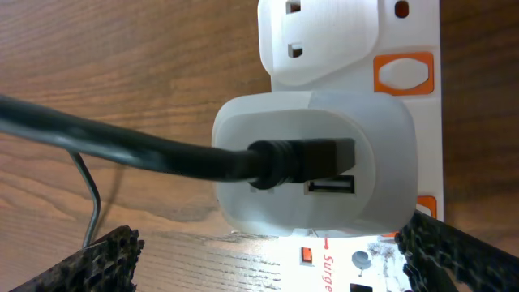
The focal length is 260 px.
whats the distance to the white adapter at 316,203 from the gripper fingers
Around 3.0cm.

